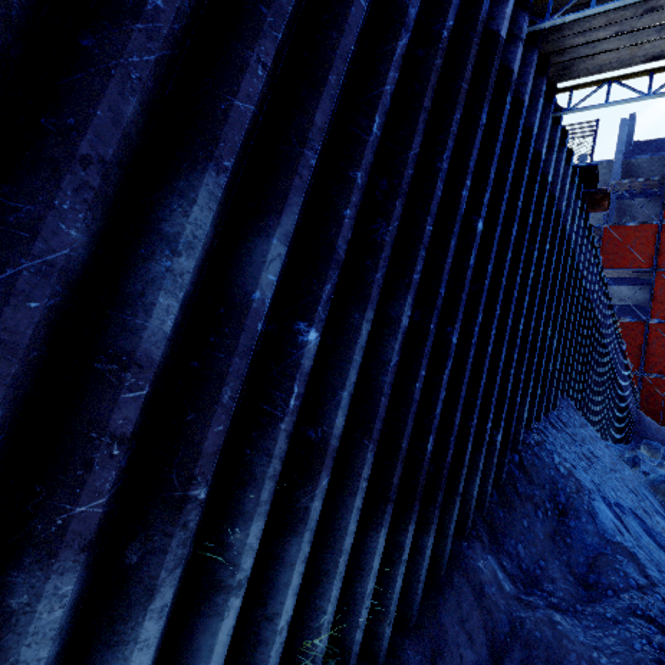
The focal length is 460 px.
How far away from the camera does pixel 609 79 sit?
617 cm

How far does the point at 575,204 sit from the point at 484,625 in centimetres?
734

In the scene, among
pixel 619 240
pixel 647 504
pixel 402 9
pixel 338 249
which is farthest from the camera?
pixel 619 240

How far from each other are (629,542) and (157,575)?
245 inches

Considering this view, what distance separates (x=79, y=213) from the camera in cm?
190

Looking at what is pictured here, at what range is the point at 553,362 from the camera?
807 cm

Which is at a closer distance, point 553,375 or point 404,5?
point 404,5

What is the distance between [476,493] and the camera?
5387mm

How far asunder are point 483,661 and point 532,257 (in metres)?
5.00

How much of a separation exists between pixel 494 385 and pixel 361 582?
299 cm

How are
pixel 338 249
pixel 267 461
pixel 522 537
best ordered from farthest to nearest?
pixel 522 537, pixel 338 249, pixel 267 461

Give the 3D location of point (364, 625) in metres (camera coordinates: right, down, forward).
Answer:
(0.27, 2.38, 3.68)

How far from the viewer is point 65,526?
1.95 m

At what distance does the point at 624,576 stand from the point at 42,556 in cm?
612

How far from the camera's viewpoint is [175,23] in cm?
217

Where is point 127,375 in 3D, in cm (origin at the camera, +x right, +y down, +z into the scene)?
(-87, 19, 208)

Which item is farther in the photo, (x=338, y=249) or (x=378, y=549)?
(x=378, y=549)

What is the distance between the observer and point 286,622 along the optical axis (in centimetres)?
297

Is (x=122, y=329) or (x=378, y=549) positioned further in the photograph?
(x=378, y=549)

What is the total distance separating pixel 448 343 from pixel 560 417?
5029mm

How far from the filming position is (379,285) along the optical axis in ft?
11.4

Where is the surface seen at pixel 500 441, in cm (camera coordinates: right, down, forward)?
(238, 154, 622)

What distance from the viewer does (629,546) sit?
18.7ft
